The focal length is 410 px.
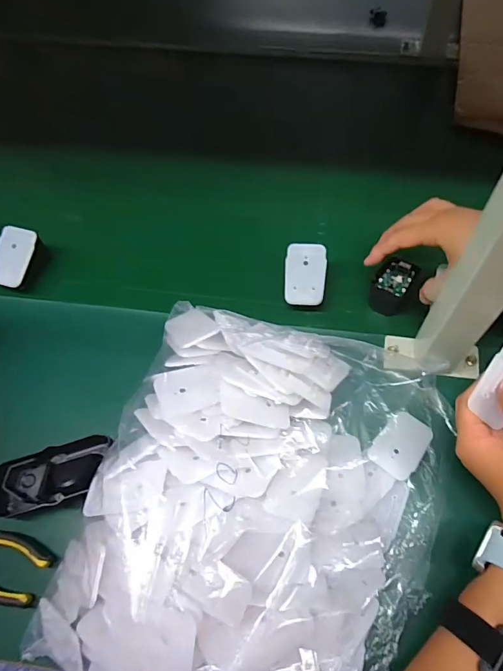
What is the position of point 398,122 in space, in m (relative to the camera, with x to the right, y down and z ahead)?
(0.250, -0.356, 0.710)

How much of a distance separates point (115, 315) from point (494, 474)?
0.480m

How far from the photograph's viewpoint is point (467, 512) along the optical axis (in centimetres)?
34.0

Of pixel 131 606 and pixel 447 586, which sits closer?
pixel 131 606

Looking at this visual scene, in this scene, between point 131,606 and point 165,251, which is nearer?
point 131,606

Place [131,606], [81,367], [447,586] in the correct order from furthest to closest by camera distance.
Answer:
[81,367] → [447,586] → [131,606]

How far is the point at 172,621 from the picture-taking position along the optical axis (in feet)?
0.874

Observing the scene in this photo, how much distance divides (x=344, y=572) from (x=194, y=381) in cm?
20.9

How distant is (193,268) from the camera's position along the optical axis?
71.4 cm

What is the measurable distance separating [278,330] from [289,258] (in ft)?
0.308

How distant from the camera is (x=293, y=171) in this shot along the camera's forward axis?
73.3cm

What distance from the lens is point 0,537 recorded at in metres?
0.377

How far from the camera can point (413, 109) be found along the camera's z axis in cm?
69.9

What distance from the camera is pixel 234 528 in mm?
295

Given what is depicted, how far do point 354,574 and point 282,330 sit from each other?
0.779 ft

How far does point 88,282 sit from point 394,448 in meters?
0.465

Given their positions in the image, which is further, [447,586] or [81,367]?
[81,367]

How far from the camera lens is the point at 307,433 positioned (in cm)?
33.0

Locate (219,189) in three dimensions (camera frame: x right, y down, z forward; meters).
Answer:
(-0.051, -0.243, 0.735)

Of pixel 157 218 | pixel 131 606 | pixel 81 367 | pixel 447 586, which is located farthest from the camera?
pixel 157 218

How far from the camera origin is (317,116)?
713mm

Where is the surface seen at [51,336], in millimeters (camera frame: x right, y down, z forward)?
(-243, 4, 533)

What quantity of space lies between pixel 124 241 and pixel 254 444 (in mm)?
446
